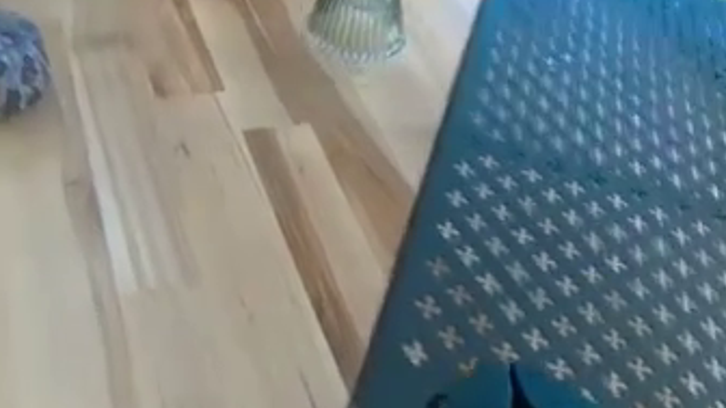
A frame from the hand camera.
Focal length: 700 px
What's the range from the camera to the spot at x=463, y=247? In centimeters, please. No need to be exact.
21
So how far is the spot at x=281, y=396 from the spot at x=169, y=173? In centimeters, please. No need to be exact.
16
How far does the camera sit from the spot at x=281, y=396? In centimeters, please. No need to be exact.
32
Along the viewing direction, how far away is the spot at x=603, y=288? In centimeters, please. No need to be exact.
21
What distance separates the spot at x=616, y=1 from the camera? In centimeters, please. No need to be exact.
35
